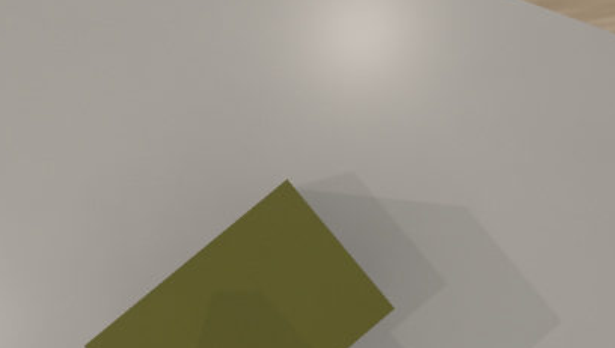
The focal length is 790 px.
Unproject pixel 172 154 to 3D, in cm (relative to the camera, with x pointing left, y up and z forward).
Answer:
(3.3, 0.5, 19.5)

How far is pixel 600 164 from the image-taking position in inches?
7.68

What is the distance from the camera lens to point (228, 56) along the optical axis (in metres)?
0.197

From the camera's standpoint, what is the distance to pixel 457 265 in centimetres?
19.3

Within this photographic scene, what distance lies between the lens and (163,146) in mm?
195

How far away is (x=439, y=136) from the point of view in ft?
0.641

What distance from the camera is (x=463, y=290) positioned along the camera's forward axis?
0.192 meters

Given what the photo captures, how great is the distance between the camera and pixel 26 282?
0.630 ft

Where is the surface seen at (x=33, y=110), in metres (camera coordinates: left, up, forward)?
(0.066, 0.015, 0.196)

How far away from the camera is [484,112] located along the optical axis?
0.196 m

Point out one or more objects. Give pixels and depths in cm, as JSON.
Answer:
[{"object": "block", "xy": [238, 329], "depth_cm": 16.4}]
